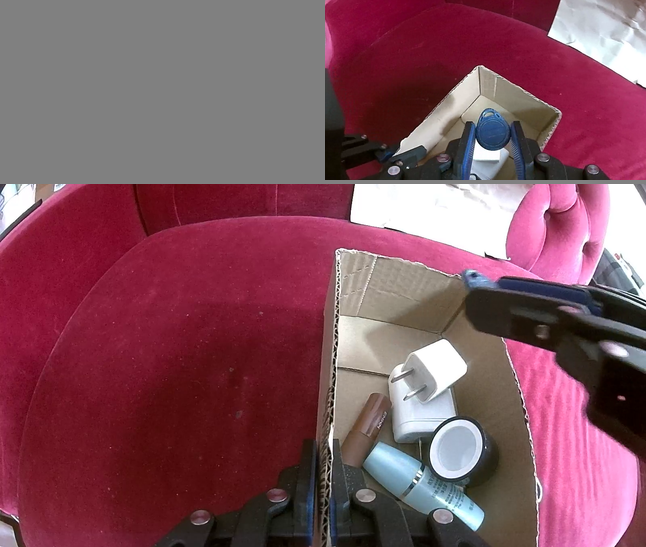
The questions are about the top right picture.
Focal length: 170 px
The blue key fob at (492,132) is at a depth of 4.1 in.
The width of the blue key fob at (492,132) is 1.0 in.
